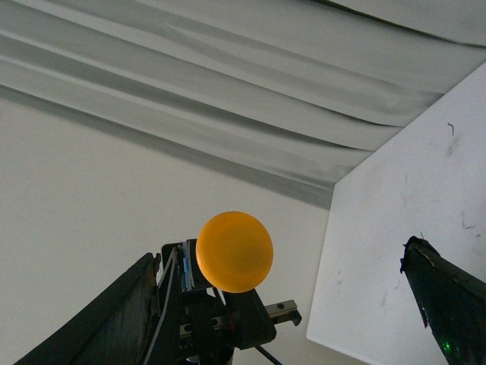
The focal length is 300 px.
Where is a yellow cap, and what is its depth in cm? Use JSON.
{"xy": [233, 246], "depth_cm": 13.9}
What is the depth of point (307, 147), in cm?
79.1
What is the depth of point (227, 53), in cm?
55.2
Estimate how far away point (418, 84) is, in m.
0.52
